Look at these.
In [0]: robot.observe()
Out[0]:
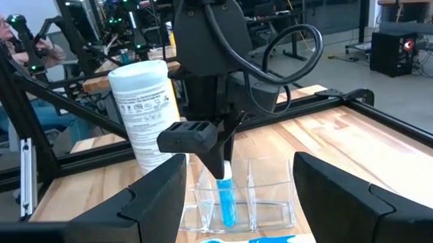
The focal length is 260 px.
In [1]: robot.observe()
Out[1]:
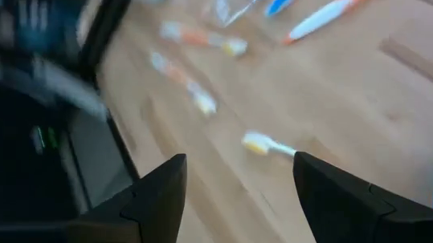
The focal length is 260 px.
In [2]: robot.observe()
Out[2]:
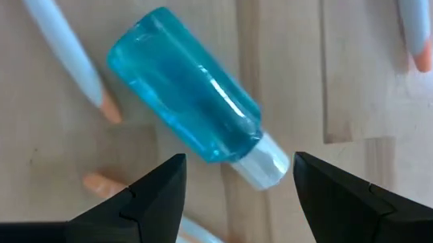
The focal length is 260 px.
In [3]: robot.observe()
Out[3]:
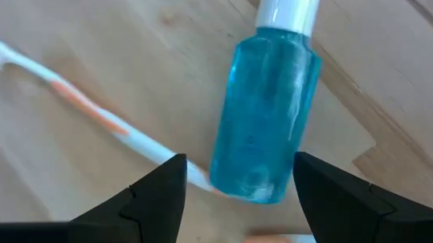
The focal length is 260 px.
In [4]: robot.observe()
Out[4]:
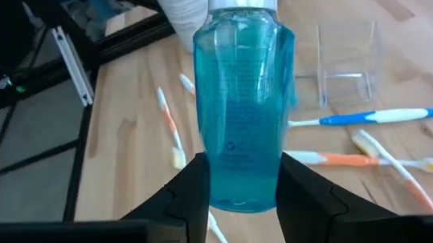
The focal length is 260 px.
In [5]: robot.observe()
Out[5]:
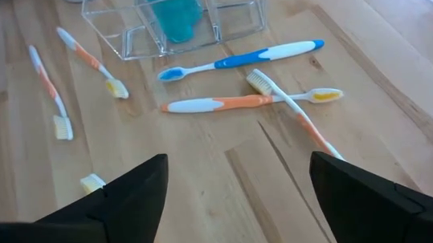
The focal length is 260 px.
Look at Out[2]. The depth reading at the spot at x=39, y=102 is 4.7 inches.
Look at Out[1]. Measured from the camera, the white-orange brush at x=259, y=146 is 10.1 inches away.
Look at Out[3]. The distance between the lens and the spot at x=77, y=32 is 5.8 inches.
